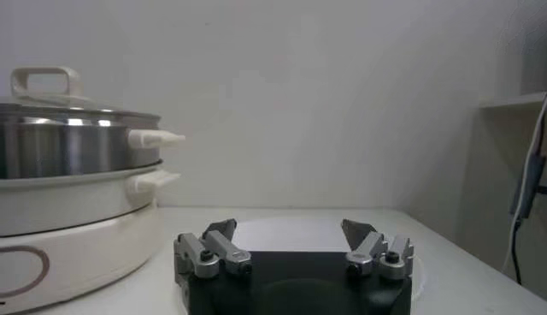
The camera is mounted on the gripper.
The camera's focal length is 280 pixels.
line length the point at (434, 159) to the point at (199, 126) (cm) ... 64
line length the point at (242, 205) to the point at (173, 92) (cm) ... 34
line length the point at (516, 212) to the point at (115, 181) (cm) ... 68
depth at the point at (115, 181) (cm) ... 35
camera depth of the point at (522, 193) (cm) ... 53
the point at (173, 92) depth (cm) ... 71
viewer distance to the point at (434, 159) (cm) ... 76
